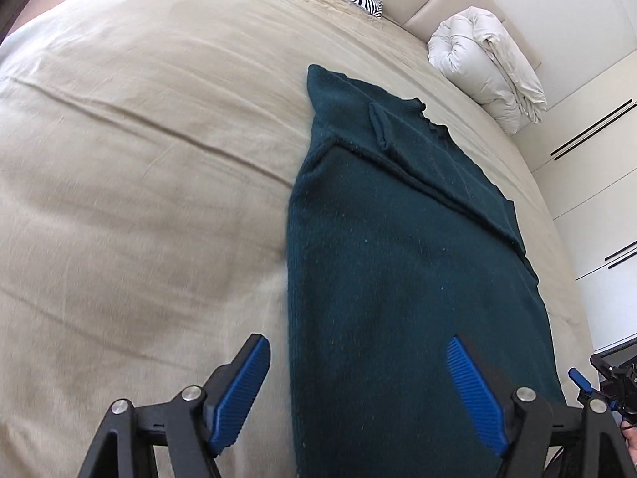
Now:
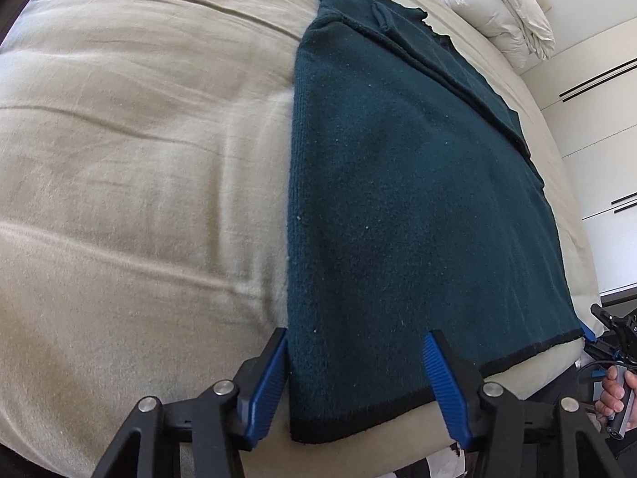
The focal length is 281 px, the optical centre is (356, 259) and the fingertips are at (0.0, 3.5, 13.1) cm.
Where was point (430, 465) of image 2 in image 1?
out of view
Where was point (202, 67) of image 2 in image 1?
[187, 255]
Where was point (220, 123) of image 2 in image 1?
[216, 337]
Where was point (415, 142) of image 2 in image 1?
[410, 305]
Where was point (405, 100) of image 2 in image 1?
[401, 246]
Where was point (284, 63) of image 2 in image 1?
[275, 230]
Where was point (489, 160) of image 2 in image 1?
[484, 284]
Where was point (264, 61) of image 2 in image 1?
[253, 233]
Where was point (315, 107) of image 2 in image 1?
[310, 301]
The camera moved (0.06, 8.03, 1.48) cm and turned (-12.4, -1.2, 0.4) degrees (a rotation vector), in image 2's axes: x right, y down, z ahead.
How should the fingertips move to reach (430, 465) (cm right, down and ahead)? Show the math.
Same point in image 1: out of view, so can't triangulate
Depth by eye: about 21.6 cm
Right of the camera: about 7.3 cm
Down from the camera: about 20.3 cm
From the fingertips = (right, down, depth) - fingertips = (7.3, 20.3, 21.6) - (0.0, 3.5, 13.1) = (7.3, 16.8, 8.5) cm
Would the fingertips close on that exact spot? no
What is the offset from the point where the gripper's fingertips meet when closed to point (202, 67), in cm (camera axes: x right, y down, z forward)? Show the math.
Same point in image 1: (187, 255)
Lens distortion: too large to triangulate
Depth by eye: about 11.5 cm
Right of the camera: about -8.9 cm
Down from the camera: about -11.1 cm
From the fingertips = (right, down, depth) - fingertips = (-8.9, -11.1, 11.5) - (0.0, 3.5, 13.1) = (-8.9, -14.6, -1.6) cm
Would the fingertips close on that exact spot? no
